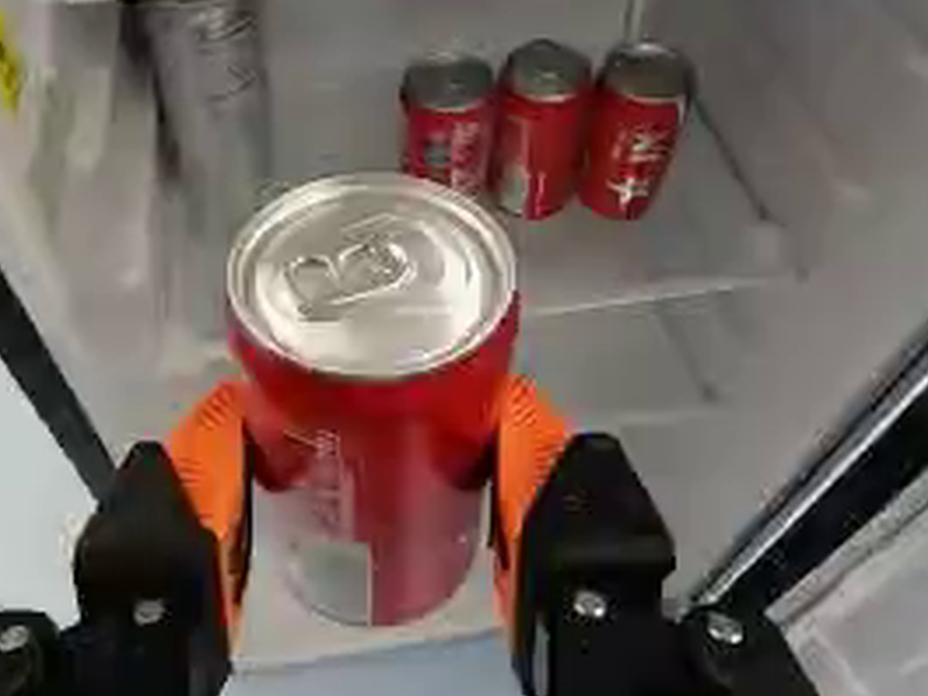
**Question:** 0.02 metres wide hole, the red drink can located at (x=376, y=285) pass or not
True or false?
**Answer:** False

